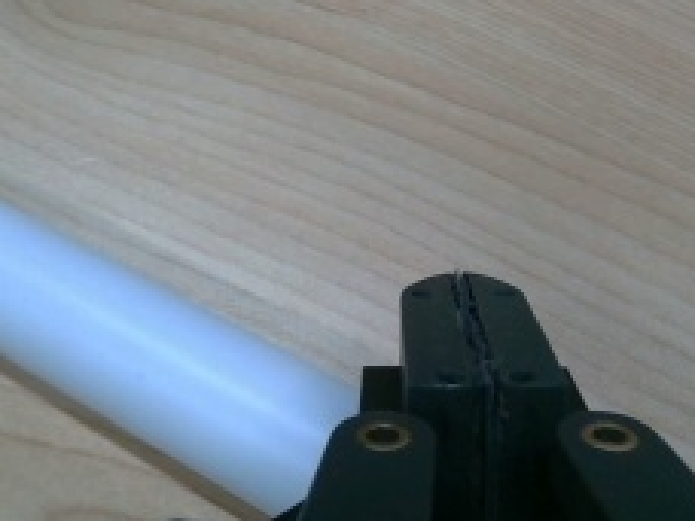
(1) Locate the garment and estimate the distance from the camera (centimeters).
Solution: no garment in this image
(2) So how far away from us is the stick located at x=65, y=327 in this picture? I need it in centimeters.
Solution: 12.7 cm
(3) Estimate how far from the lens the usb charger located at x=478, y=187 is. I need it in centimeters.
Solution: not visible
